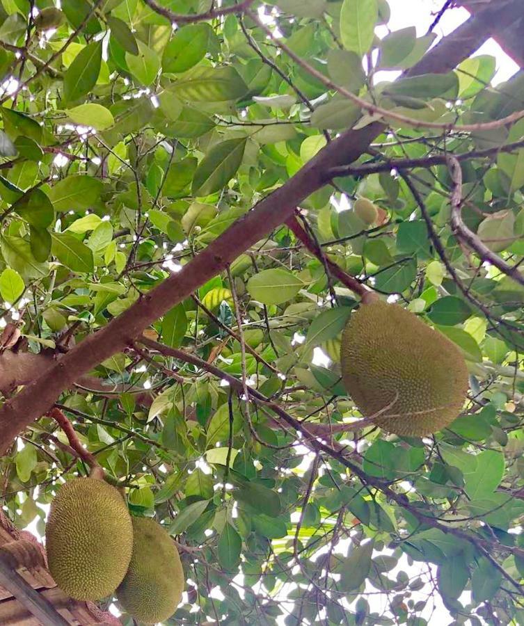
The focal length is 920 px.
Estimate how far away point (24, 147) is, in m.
1.705
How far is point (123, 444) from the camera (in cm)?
244.1
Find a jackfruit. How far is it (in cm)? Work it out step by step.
Position in the image: (401, 371)
Opposite edges: (351, 315), (449, 423)
Size in the image = sqrt((449 - 351)^2 + (423 - 315)^2) = 146 px
Actual size ≈ 31.0 cm
Depth = focal length * actual size / size in the image = 920 * 31.0 / 146 = 195.3 cm
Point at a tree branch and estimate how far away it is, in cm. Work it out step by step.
Position in the image: (323, 259)
Opposite edges: (286, 220), (362, 295)
Size in the image = sqrt((362 - 286)^2 + (295 - 220)^2) = 107 px
Actual size ≈ 22.8 cm
Depth = focal length * actual size / size in the image = 920 * 22.8 / 107 = 196.0 cm
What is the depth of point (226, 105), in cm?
183.4
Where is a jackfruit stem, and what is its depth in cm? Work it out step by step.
Position in the image: (76, 443)
Opposite edges: (52, 408), (102, 479)
Size in the image = sqrt((102 - 52)^2 + (479 - 408)^2) = 87 px
Actual size ≈ 22.3 cm
Depth = focal length * actual size / size in the image = 920 * 22.3 / 87 = 235.8 cm
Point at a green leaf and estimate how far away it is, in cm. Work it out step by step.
Position in the image: (210, 85)
Opposite edges: (169, 87), (245, 83)
Size in the image = sqrt((245 - 169)^2 + (87 - 83)^2) = 76 px
Actual size ≈ 14.6 cm
Depth = focal length * actual size / size in the image = 920 * 14.6 / 76 = 176.7 cm
